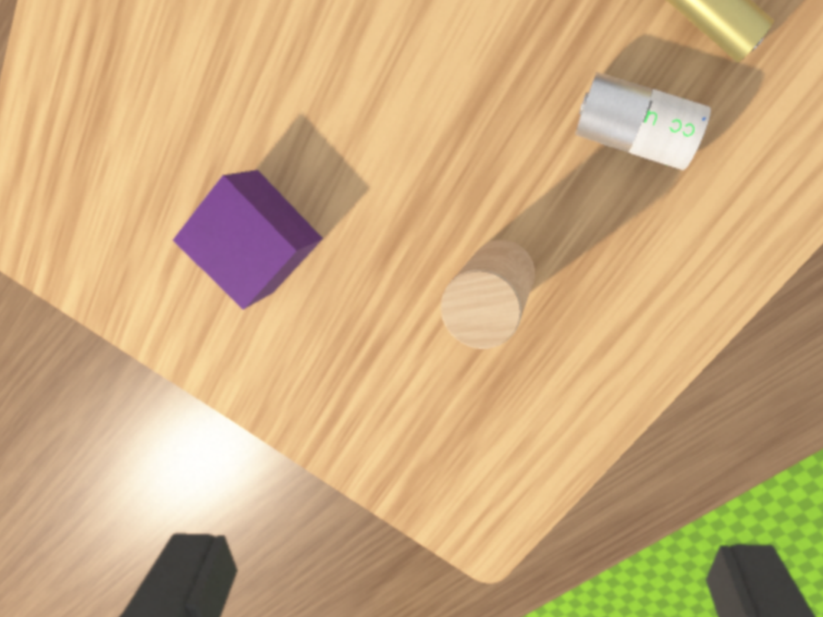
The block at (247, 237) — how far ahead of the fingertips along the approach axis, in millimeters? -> Roughly 200 millimeters.
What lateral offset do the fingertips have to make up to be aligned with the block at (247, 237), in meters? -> It's 0.111 meters left.
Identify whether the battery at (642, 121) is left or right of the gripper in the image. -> Looks like right.
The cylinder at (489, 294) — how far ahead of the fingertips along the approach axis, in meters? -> Around 0.145 meters to go.
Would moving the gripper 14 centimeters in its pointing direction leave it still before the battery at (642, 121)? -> yep
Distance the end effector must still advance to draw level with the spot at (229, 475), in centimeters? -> I'd say 20.3 centimeters.
